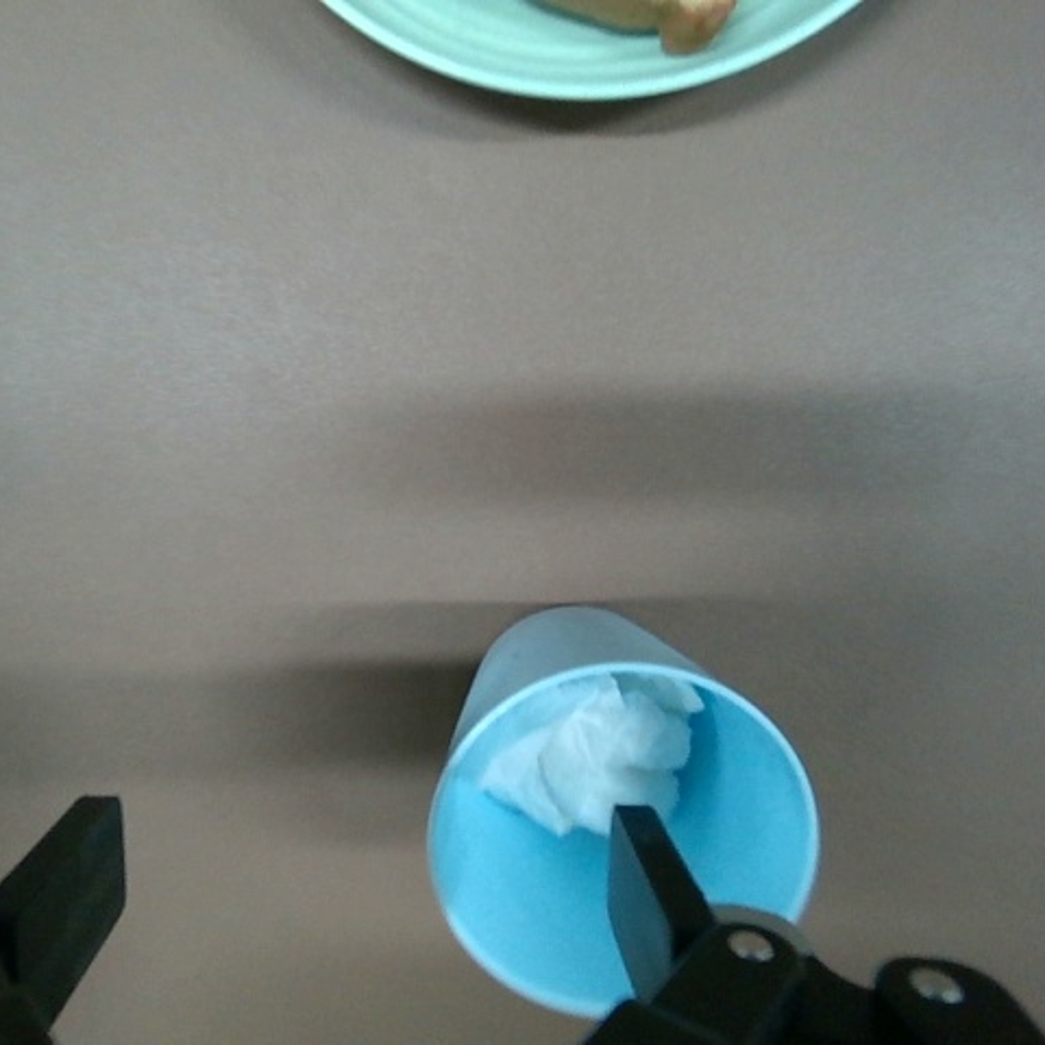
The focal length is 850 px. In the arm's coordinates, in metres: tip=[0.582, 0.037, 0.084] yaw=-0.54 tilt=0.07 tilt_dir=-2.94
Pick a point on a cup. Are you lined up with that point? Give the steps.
Cup: pixel (523, 891)
Going straight down, the gripper lands at: (401, 698)
Error right in the image ≈ 0.032 m
Error up in the image ≈ -0.024 m
Image right, in the arm's axes = (cos(yaw), sin(yaw)) = (cos(-0.54), sin(-0.54)) = (0.858, -0.514)
Image up, in the arm's axes = (-sin(yaw), cos(yaw)) = (0.514, 0.858)
Move = error right · image right + error up · image up = 0.032 · (0.858, -0.514) + (-0.024) · (0.514, 0.858) = (0.015, -0.037) m
Goal = tip + move = (0.582, 0.037) + (0.015, -0.037) = (0.597, 0.000) m
Length of the move = √(0.015² + (-0.037)²) = 0.040 m
Lined up (within 0.02 m)? 0.040 ≥ 0.02, so no
